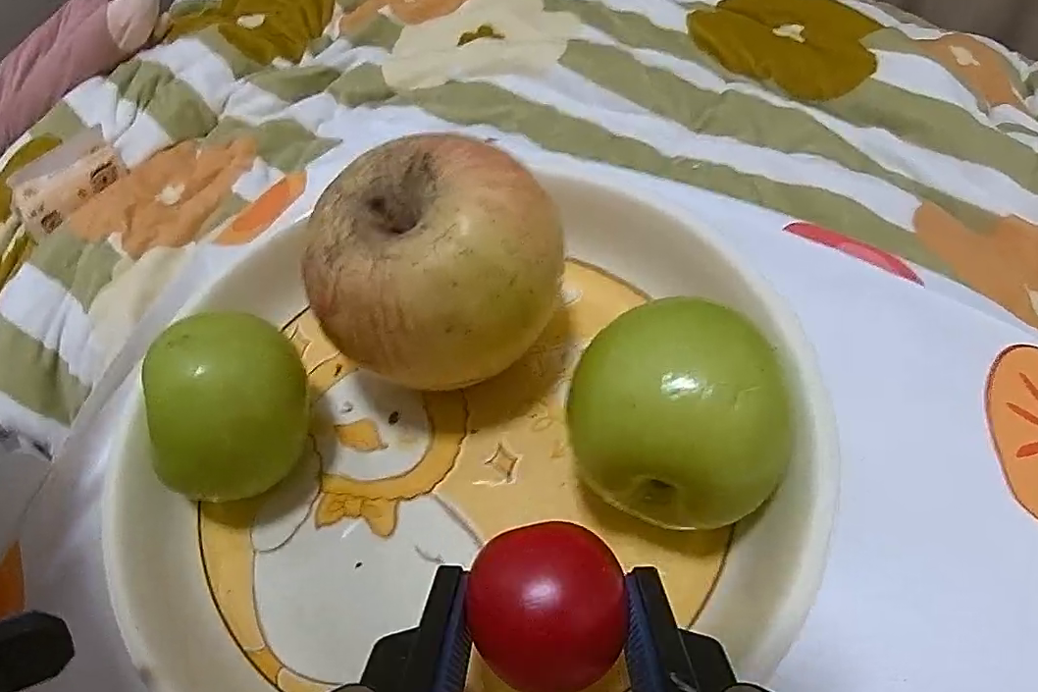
**Question:** Suppose the green apple seen at (678,405) gets flicked horizontally so it leaves the picture as soon as possible. Does it go left or right?
**Answer:** right

**Question:** If every pixel's y is replaced by the image height minus y, which side of the green apple seen at (678,405) does the large red-yellow apple seen at (433,246) land on, left or right?
**Answer:** left

